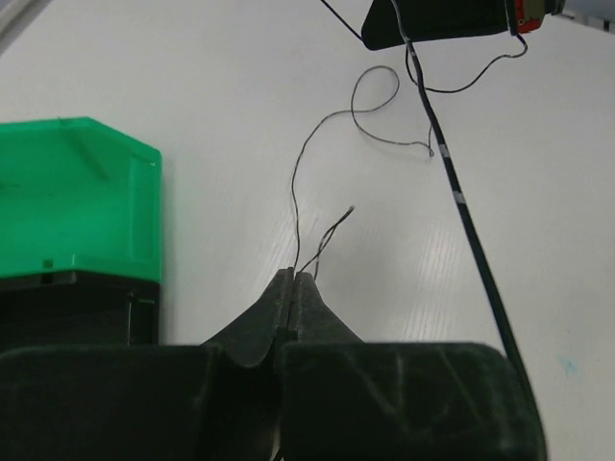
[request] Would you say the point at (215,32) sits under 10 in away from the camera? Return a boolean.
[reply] false
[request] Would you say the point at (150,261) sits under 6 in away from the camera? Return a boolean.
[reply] false
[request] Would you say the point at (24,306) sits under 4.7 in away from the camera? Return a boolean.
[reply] false
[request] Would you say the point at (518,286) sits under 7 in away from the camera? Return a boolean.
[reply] false
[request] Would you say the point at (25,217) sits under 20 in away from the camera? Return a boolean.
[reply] true
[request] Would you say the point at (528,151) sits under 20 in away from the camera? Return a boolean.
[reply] true
